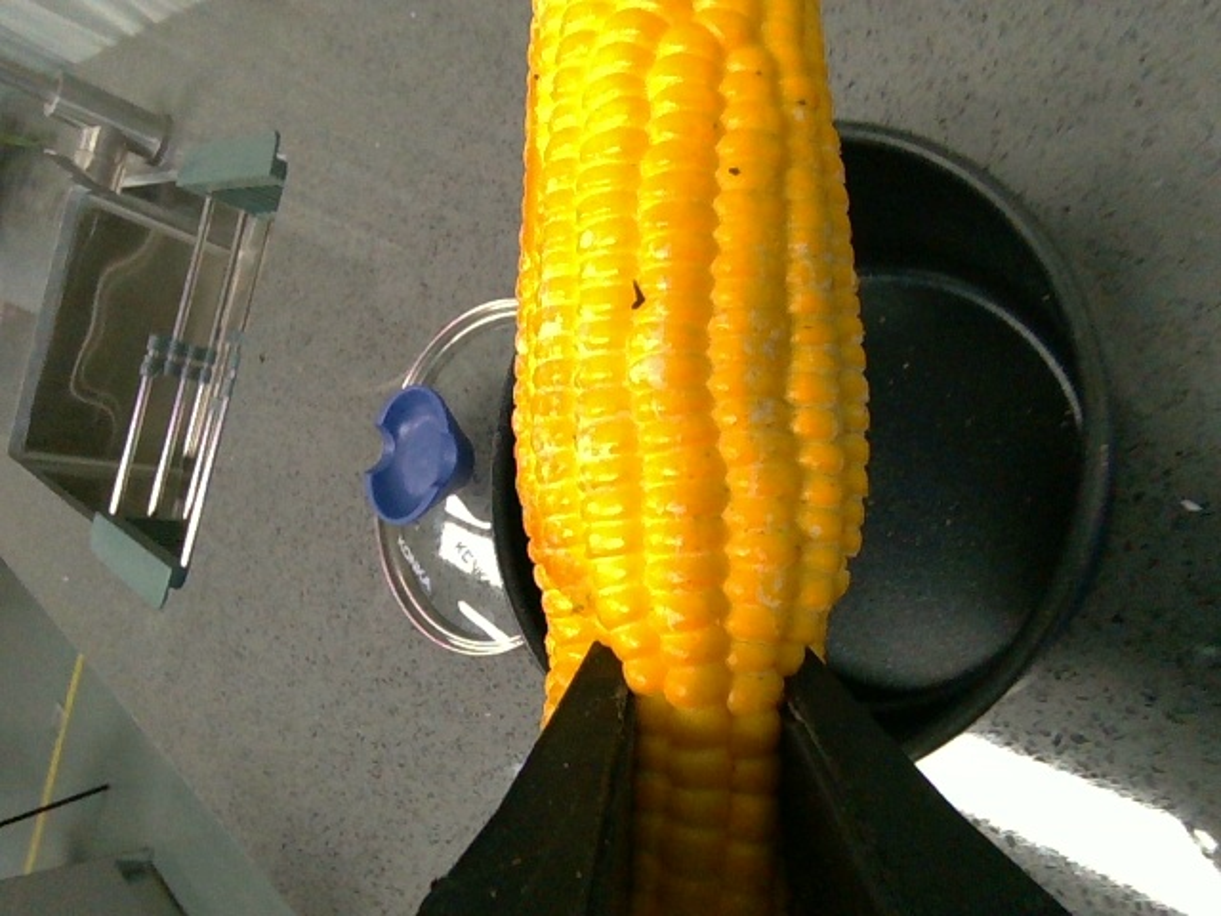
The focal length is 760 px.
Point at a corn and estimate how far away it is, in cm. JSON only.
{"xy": [693, 418], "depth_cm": 8.3}
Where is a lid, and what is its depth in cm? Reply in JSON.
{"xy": [439, 558], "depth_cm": 37.9}
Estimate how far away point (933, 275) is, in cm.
23.8
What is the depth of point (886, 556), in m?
0.241
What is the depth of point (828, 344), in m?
0.088
